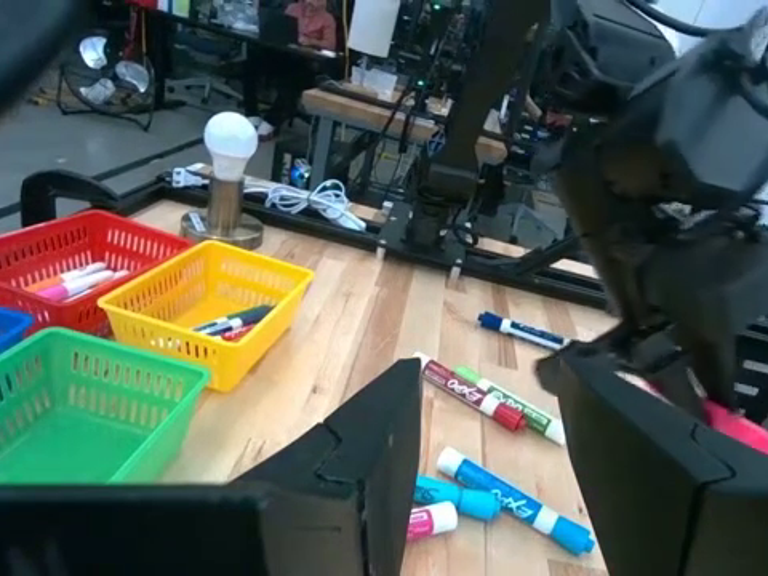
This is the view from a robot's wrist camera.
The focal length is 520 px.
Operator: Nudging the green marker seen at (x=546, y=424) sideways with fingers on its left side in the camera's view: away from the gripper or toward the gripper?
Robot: Away from the gripper
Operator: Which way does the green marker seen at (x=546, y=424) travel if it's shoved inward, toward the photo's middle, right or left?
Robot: Left
